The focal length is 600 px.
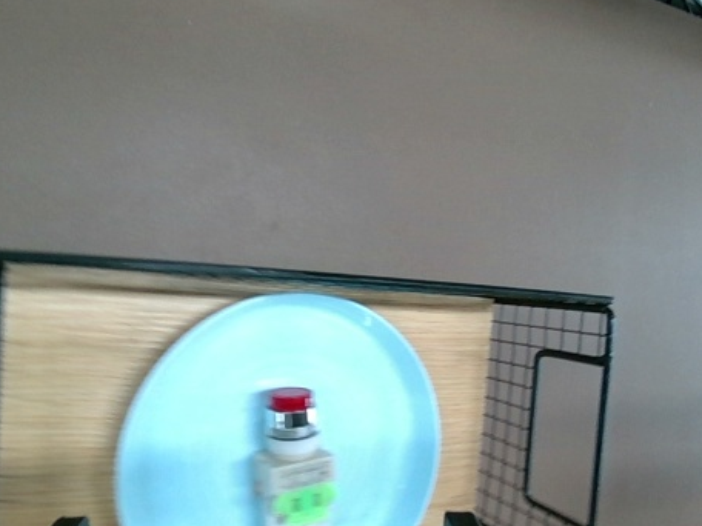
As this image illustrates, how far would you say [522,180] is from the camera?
0.631 metres

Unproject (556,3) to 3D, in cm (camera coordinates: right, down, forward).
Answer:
(21.1, -26.7, 64.8)

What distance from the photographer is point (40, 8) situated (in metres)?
0.420

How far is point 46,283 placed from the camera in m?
0.279

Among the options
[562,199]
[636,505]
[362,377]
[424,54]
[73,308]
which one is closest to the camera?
[73,308]

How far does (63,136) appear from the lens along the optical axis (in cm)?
42.7

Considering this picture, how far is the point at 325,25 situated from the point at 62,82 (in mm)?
223

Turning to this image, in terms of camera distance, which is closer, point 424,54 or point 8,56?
point 8,56

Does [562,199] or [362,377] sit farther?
[562,199]

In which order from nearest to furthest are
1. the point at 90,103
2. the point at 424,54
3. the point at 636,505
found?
the point at 90,103
the point at 424,54
the point at 636,505

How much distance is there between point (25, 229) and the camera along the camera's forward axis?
0.415 metres

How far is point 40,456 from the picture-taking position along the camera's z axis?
27.7 cm

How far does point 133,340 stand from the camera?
0.978 ft

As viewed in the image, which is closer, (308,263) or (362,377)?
(362,377)

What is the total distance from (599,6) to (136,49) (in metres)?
0.497

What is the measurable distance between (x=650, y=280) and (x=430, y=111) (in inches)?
13.95

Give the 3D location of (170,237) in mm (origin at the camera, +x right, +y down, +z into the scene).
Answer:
(-143, -20, 463)

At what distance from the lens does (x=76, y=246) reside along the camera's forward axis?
431mm

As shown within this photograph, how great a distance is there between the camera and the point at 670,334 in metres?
0.745

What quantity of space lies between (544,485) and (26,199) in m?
0.579

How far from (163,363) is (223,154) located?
0.790 feet

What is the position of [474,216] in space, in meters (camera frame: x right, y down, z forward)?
(0.121, -0.045, 0.603)

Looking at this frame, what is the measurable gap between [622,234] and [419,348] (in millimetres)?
429
